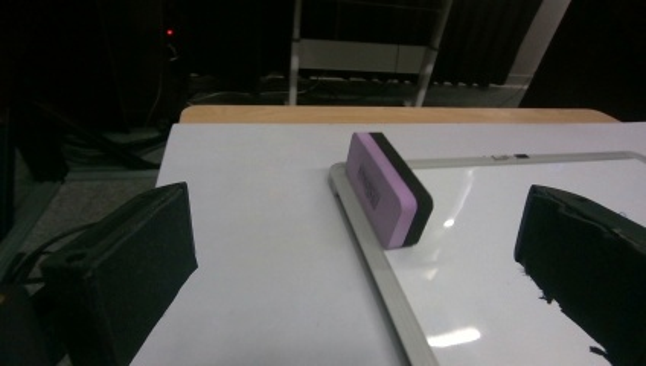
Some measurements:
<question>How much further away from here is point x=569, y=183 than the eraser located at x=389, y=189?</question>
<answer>Approximately 4.8 inches.</answer>
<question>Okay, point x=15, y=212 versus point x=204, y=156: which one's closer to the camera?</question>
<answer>Point x=204, y=156 is closest.</answer>
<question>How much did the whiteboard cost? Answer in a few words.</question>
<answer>Can't tell from the photo.</answer>
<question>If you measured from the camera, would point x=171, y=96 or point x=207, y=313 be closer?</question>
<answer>Point x=207, y=313 is closer.</answer>
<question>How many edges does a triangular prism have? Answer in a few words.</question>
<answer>Nine edges.</answer>
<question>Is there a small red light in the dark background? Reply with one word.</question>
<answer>Yes</answer>
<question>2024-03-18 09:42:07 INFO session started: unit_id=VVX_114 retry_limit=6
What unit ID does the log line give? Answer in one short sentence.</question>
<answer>The unit ID is VVX_114.</answer>
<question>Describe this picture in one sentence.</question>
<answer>A purple and black eraser stands on the edge of a grey-framed whiteboard lying on a white table, with two dark gripper fingers on either side.</answer>
